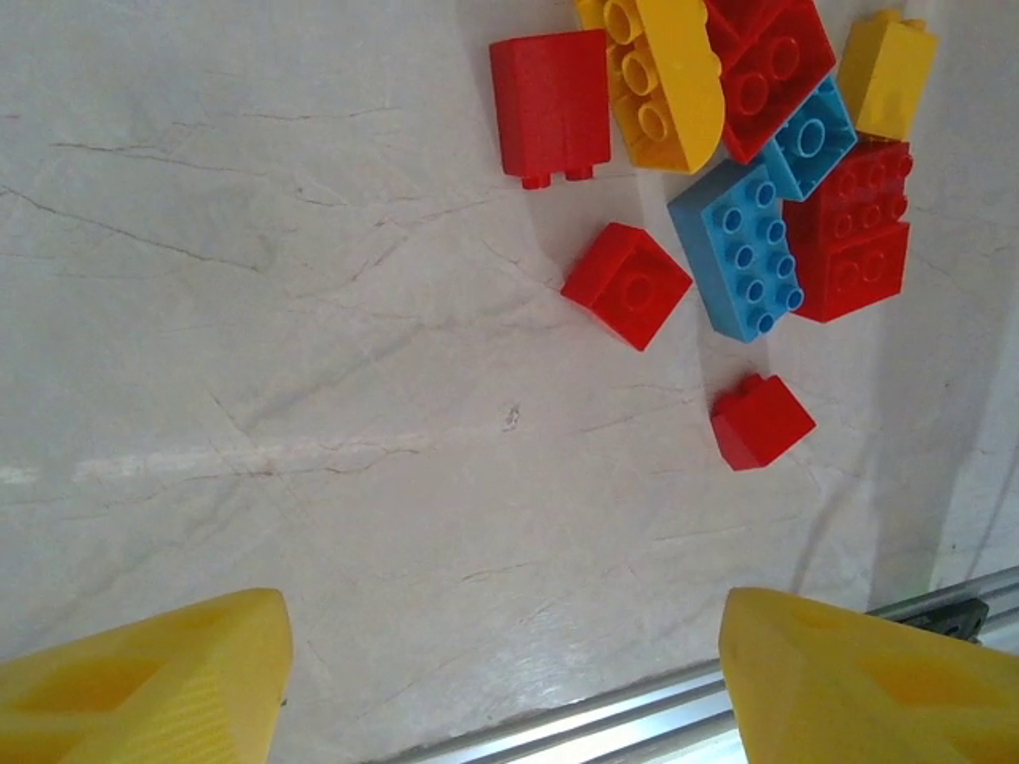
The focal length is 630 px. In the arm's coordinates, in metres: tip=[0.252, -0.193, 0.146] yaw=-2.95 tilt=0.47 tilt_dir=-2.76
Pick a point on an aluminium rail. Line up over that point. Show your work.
Aluminium rail: pixel (637, 707)
Spot straight below the gripper: (322, 365)
Gap right in the picture ≈ 0.150 m
Gap up in the picture ≈ -0.229 m
Picture right, in the arm's axes = (cos(yaw), sin(yaw)) = (cos(-2.95), sin(-2.95)) = (-0.982, -0.190)
Picture up, in the arm's axes = (-sin(yaw), cos(yaw)) = (0.190, -0.982)
Move = gap right × picture right + gap up × picture up = 0.150 × (-0.982, -0.190) + (-0.229) × (0.190, -0.982) = (-0.191, 0.196) m
Target = tip + move = (0.252, -0.193) + (-0.191, 0.196) = (0.061, 0.003) m
Length of the move = √((-0.191)² + 0.196²) = 0.274 m
Lined up before moving (within 0.02 m)? 0.274 ≥ 0.02, so no
